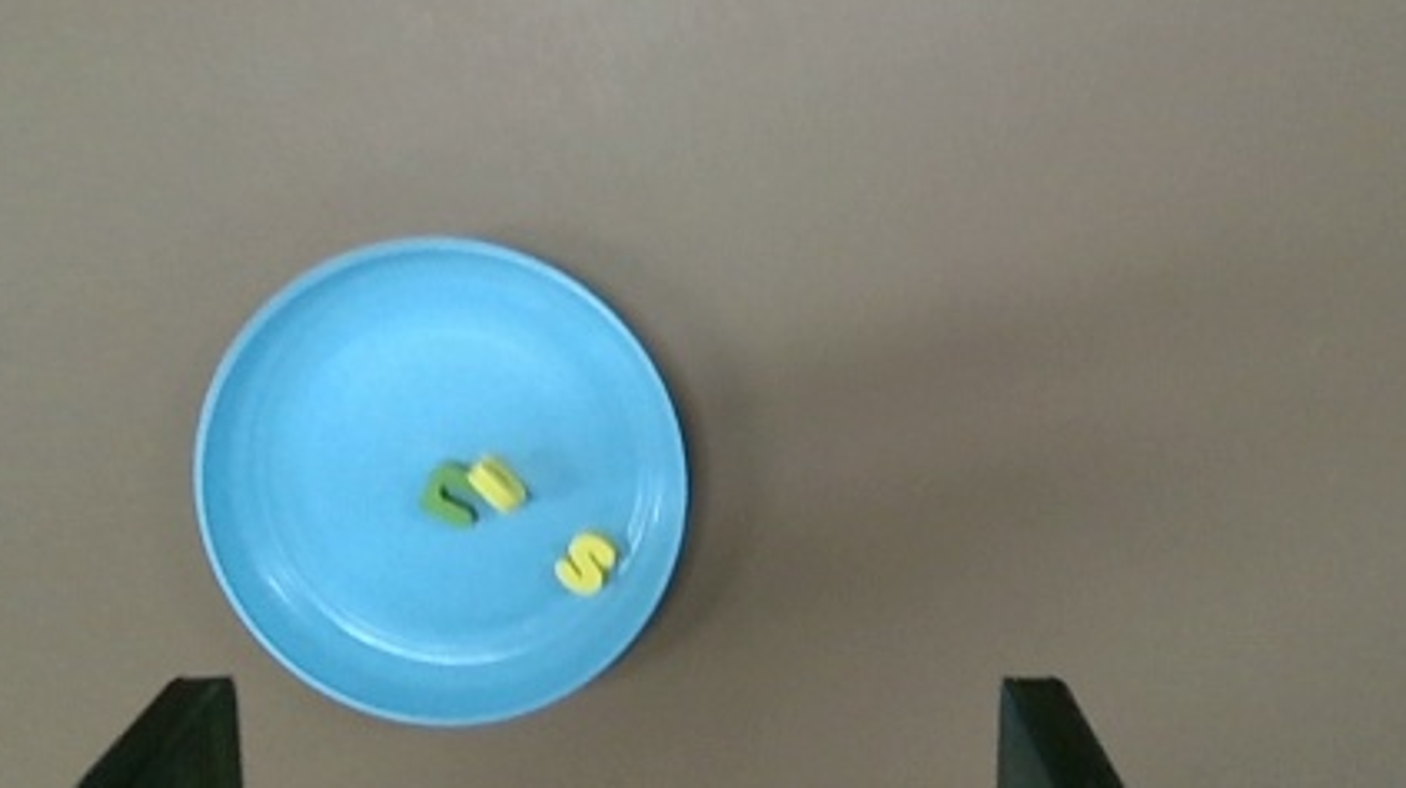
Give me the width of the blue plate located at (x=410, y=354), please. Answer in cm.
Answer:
19.7
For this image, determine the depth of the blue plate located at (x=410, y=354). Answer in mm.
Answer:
529
